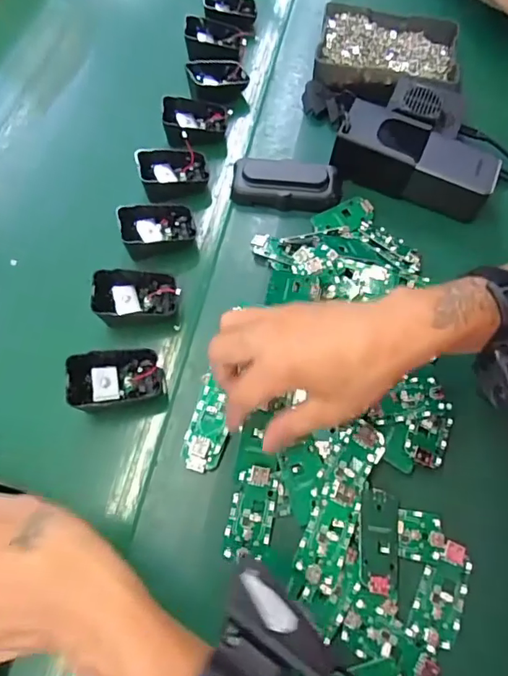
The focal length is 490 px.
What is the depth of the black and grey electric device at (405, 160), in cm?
48.9
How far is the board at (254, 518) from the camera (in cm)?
35.0
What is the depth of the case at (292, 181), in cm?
49.4
